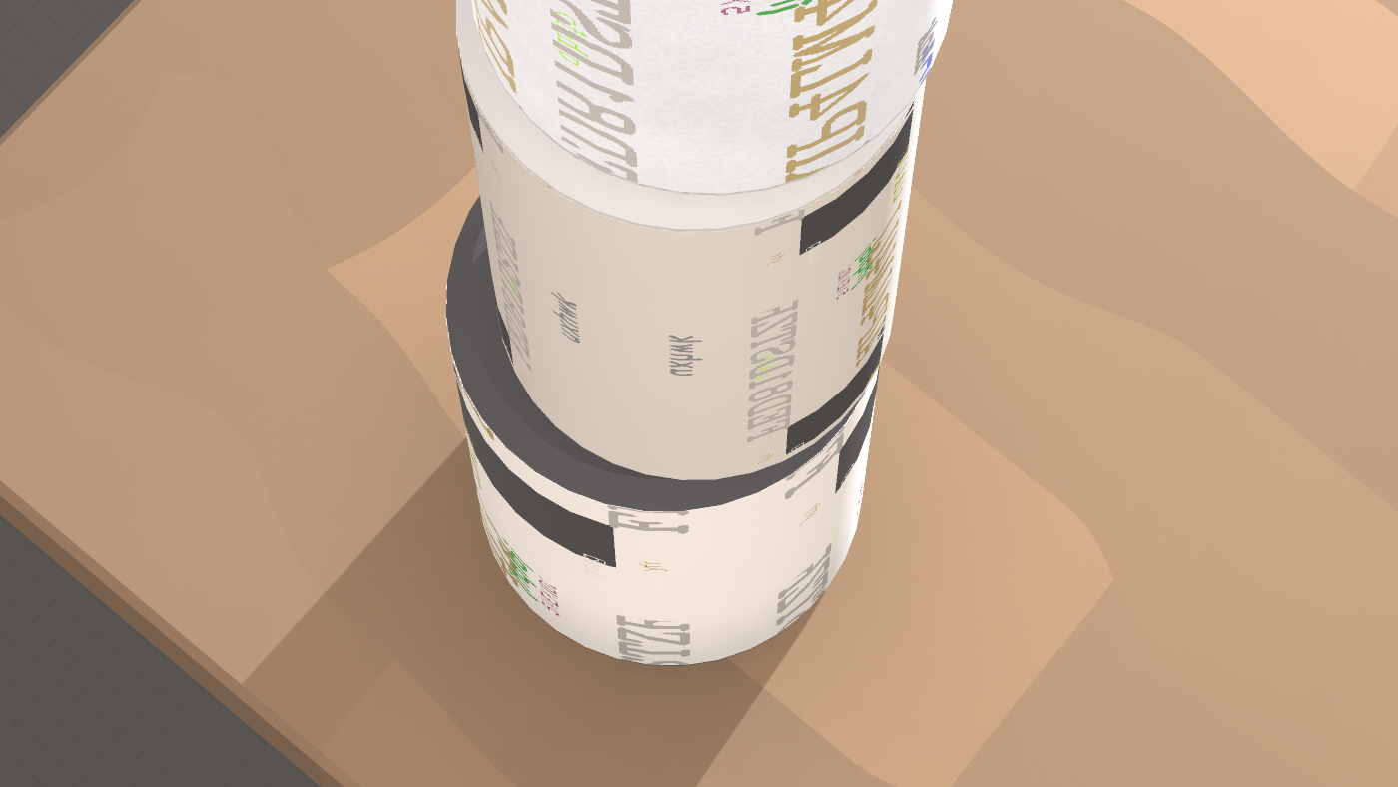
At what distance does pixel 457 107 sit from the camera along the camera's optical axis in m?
0.777

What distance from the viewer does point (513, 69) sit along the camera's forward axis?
0.509 meters

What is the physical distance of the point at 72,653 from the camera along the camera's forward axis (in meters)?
1.660

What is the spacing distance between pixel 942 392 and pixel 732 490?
0.416 ft

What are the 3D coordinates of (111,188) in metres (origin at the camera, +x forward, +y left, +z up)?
(0.771, 0.117, 0.041)

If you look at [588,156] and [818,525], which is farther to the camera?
[818,525]

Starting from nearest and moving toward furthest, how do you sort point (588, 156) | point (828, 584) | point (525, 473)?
point (588, 156) → point (525, 473) → point (828, 584)

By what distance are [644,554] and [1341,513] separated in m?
0.159

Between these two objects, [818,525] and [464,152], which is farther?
[464,152]

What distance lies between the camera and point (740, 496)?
2.099 ft

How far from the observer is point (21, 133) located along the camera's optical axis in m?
0.775

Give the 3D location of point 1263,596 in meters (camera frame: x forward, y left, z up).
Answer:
(0.744, -0.109, -0.039)

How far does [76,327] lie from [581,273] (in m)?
0.235

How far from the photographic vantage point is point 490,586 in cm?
74.5

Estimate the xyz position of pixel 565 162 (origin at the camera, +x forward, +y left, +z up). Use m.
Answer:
(0.524, 0.018, 0.031)

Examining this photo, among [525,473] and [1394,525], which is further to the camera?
[1394,525]

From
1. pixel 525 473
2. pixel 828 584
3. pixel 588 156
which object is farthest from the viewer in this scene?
pixel 828 584

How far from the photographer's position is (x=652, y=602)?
693 millimetres

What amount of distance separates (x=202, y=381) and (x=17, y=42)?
1027 mm

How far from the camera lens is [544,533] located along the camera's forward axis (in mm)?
675

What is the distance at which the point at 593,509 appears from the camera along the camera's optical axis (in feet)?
2.118

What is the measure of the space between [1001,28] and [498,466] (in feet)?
0.578

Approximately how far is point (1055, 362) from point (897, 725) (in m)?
0.080
